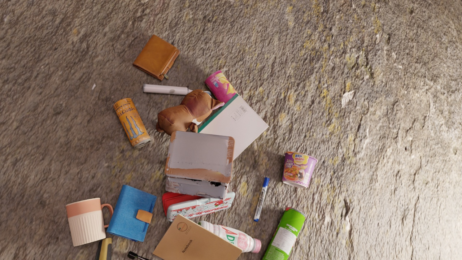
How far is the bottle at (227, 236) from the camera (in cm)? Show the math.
Endpoints: (200, 221), (260, 250)
Physical size: about 19.5 cm
Size in the image = sqrt((260 - 200)^2 + (250 - 221)^2) = 67 px
Focal length: about 330 px
Distance from the camera = focal length * physical size / size in the image = 330 * 19.5 / 67 = 96.0 cm
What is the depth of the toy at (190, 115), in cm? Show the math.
Endpoints: (156, 130), (211, 96)
Physical size: about 19.8 cm
Size in the image = sqrt((211 - 156)^2 + (130 - 96)^2) = 65 px
Distance from the camera = focal length * physical size / size in the image = 330 * 19.8 / 65 = 100.5 cm
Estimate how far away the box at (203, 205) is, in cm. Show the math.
Endpoints: (162, 206), (231, 205)
Physical size: about 19.9 cm
Size in the image = sqrt((231 - 162)^2 + (206 - 205)^2) = 69 px
Distance from the camera = focal length * physical size / size in the image = 330 * 19.9 / 69 = 95.2 cm
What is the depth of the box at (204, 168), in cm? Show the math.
Endpoints: (165, 160), (232, 168)
Physical size: about 18.5 cm
Size in the image = sqrt((232 - 165)^2 + (168 - 160)^2) = 67 px
Distance from the camera = focal length * physical size / size in the image = 330 * 18.5 / 67 = 91.1 cm
